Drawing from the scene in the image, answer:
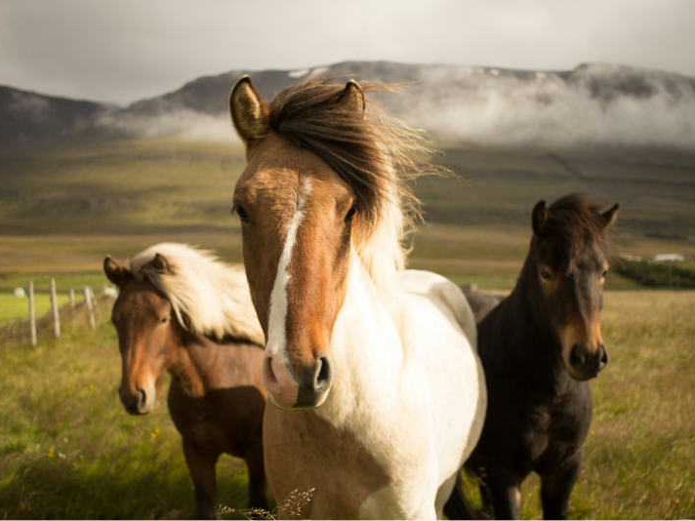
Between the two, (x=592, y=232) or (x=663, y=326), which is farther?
(x=663, y=326)

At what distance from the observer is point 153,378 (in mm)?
3376

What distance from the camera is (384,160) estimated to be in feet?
5.67

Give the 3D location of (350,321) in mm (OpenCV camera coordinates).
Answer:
(14, 245, 1726)

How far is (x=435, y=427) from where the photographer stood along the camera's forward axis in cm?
209

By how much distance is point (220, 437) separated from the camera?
11.3ft

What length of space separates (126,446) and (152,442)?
0.27 meters

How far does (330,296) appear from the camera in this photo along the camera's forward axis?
4.69 feet

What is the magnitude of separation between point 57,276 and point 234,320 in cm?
4663

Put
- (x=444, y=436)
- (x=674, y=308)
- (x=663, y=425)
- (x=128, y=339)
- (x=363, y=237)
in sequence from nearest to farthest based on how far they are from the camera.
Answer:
(x=363, y=237), (x=444, y=436), (x=128, y=339), (x=663, y=425), (x=674, y=308)

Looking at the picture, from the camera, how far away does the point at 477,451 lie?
9.87 ft

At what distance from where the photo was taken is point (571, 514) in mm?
3592

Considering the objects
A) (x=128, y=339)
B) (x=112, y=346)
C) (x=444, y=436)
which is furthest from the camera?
(x=112, y=346)

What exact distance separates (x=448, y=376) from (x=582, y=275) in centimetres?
109

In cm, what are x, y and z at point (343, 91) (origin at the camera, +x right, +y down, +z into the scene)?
(-2, -68, 173)

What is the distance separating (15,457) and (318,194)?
5146 mm

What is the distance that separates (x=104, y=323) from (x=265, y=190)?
49.3 feet

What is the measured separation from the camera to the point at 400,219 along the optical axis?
1991mm

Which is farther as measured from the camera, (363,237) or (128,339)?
(128,339)

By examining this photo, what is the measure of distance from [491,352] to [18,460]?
187 inches

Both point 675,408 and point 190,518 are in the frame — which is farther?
point 675,408

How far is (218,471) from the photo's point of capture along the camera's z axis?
179 inches

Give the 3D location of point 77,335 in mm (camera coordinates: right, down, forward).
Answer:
(-7532, 2078, 11927)
